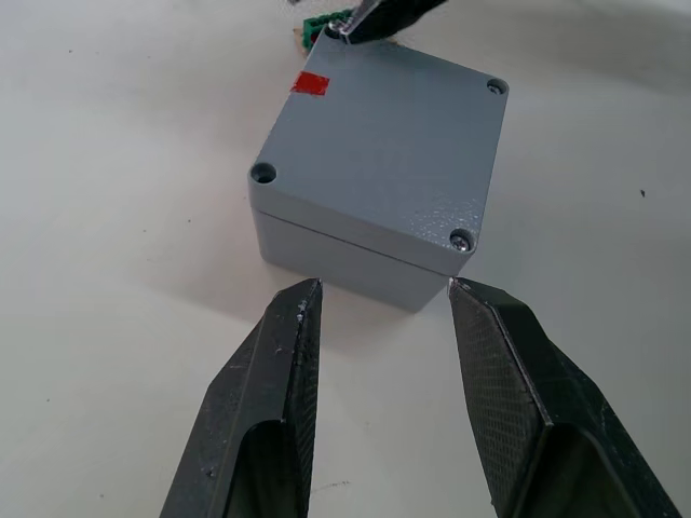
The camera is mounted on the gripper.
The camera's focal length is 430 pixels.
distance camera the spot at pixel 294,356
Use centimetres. 6.7 centimetres
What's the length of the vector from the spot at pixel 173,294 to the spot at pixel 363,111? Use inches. 3.6 inches
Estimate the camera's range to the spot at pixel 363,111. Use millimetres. 133 millimetres
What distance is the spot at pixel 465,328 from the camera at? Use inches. 3.5 inches
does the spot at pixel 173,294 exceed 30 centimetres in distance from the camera no
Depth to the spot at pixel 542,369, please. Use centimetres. 6.3 centimetres
